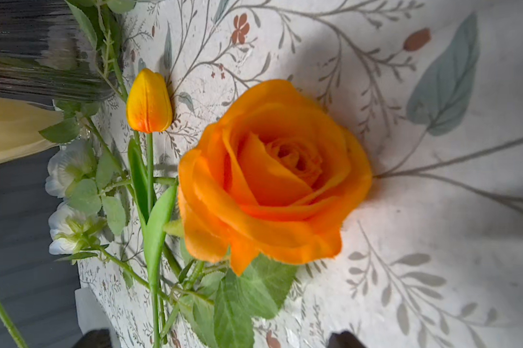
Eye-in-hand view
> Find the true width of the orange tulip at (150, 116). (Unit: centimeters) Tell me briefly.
The orange tulip at (150, 116) has a width of 3.1cm.
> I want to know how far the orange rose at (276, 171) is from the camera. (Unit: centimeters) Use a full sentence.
The orange rose at (276, 171) appears at a camera distance of 11.2cm.
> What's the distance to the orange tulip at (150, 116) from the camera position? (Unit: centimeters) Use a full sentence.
The orange tulip at (150, 116) lies at roughly 24.4cm from the camera.
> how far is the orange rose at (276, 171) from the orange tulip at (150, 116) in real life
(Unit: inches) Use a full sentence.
The real-world distance between the orange tulip at (150, 116) and the orange rose at (276, 171) is approximately 6.1in.
